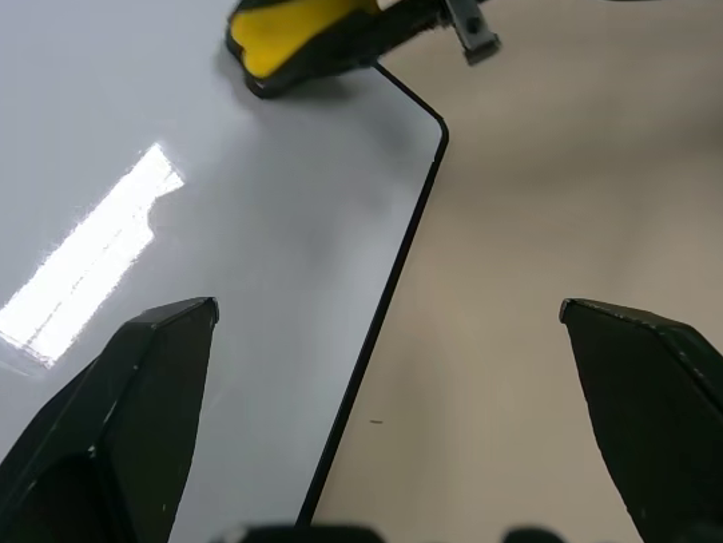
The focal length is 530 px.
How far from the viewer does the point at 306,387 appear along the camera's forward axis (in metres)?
0.17

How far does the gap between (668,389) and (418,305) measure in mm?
141

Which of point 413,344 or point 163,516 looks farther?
point 413,344

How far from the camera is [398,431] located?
7.03 inches

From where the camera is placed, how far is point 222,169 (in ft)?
0.62

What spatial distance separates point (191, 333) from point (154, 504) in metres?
0.03

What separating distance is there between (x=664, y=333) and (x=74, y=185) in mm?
157

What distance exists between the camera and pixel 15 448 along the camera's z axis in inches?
2.33

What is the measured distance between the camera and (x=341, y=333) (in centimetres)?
19.1

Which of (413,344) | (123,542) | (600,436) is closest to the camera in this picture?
(123,542)

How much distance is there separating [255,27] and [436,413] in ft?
0.53

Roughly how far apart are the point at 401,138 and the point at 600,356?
17.9cm

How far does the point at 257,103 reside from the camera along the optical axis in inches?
8.39

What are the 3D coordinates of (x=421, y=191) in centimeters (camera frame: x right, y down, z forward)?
(2.8, -3.7, 24.7)

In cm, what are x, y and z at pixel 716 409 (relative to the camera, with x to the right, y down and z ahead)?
(4.4, 1.7, 6.5)

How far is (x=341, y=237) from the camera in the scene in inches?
8.22

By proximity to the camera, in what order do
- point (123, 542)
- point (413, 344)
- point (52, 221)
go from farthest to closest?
1. point (413, 344)
2. point (52, 221)
3. point (123, 542)

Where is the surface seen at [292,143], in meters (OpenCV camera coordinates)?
(-0.028, -0.052, 0.214)

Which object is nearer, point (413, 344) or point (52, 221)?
point (52, 221)

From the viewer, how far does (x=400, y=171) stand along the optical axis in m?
0.24

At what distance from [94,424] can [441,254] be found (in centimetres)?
18.4

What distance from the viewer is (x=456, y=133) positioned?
0.921 feet
